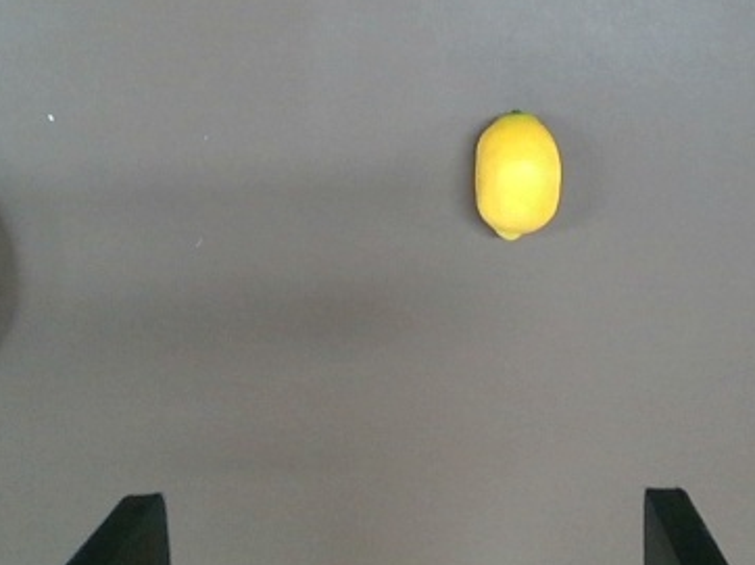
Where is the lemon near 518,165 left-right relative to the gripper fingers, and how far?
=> 0.054 m right
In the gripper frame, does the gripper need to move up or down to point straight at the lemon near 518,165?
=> up
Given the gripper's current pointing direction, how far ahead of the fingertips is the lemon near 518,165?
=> 0.393 m
